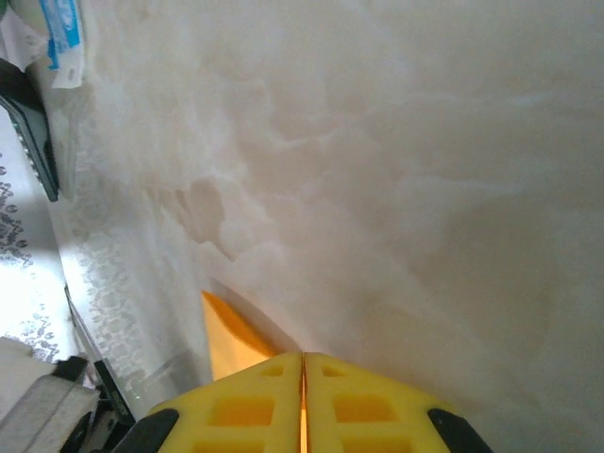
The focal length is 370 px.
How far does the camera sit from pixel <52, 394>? 14 cm
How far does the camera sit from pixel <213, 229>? 14 cm
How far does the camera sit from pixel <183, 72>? 12 cm
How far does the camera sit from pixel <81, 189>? 32 cm
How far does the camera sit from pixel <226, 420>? 7 cm
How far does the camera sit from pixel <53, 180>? 39 cm
